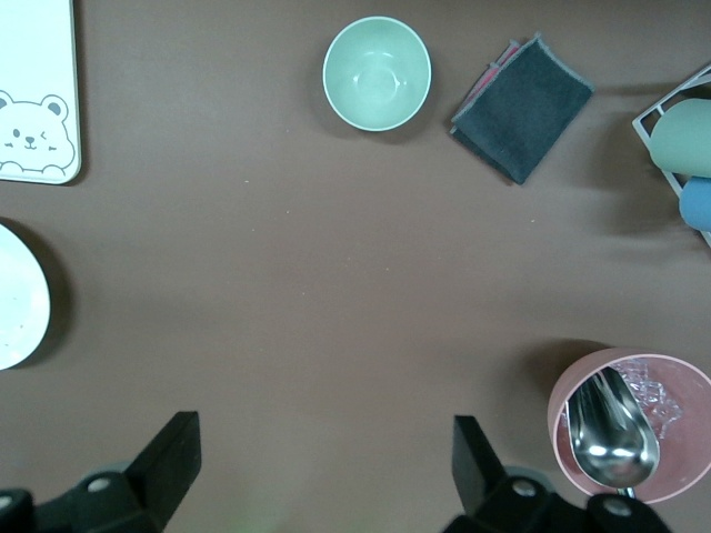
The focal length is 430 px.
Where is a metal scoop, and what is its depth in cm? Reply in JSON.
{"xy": [613, 439], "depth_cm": 53.0}
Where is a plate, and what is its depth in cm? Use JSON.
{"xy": [23, 283], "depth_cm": 58.8}
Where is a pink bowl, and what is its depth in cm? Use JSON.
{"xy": [684, 450], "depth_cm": 54.3}
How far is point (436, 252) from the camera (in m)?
0.568
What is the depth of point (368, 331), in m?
0.593
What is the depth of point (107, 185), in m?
0.569
